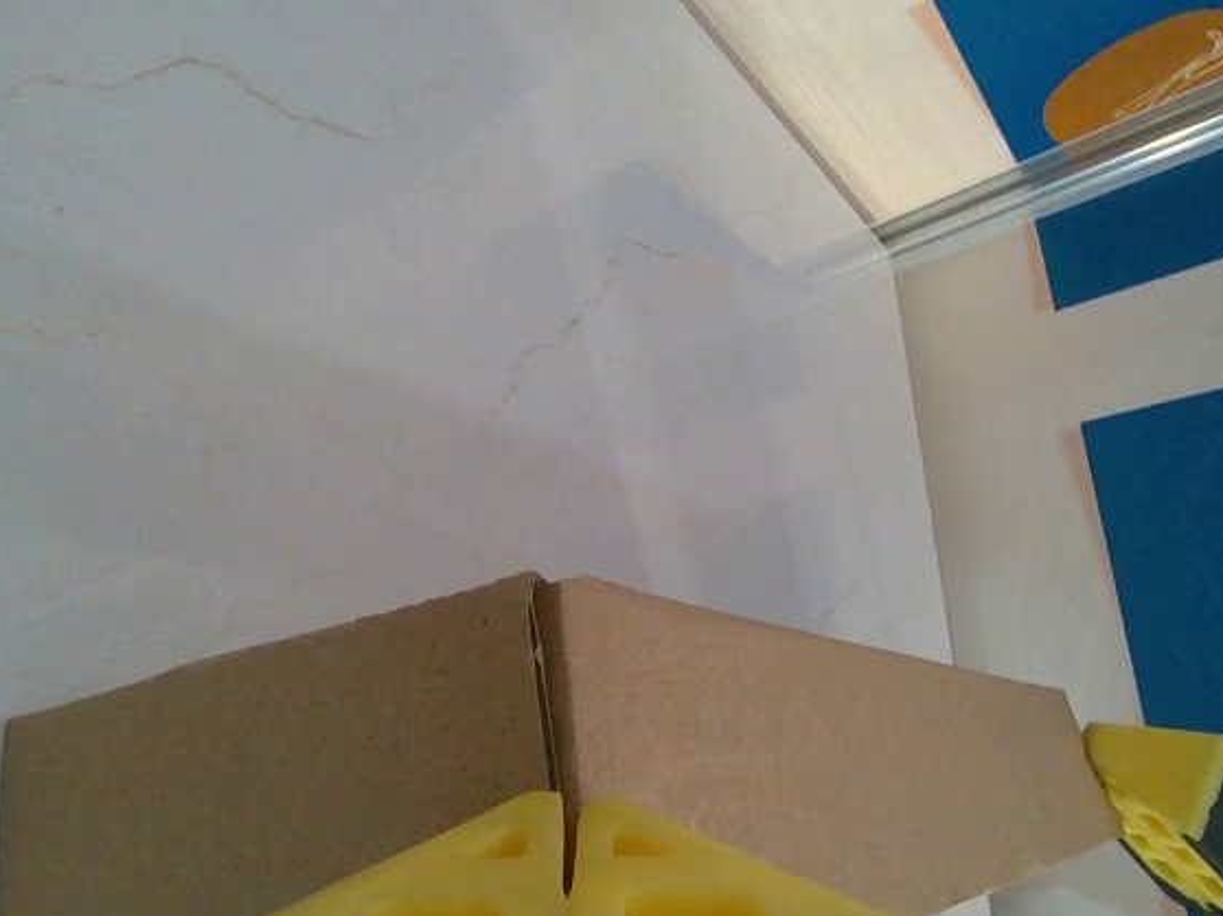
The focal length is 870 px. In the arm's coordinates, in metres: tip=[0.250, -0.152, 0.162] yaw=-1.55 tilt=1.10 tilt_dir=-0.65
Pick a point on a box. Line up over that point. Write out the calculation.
Box: pixel (176, 805)
Where the gripper would land: (315, 840)
Gap right in the image ≈ -0.004 m
Gap up in the image ≈ 0.005 m
Image right, in the arm's axes = (cos(yaw), sin(yaw)) = (cos(-1.55), sin(-1.55)) = (0.021, -1.000)
Image up, in the arm's axes = (-sin(yaw), cos(yaw)) = (1.000, 0.021)
Move = gap right * image right + gap up * image up = -0.004 * (0.021, -1.000) + 0.005 * (1.000, 0.021) = (0.005, 0.004) m
New position = tip + move = (0.250, -0.152) + (0.005, 0.004) = (0.255, -0.148) m
Length of the move = sqrt(0.005^2 + 0.004^2) = 0.006 m
Lined up already (within 0.02 m)? 0.006 < 0.02, so yes
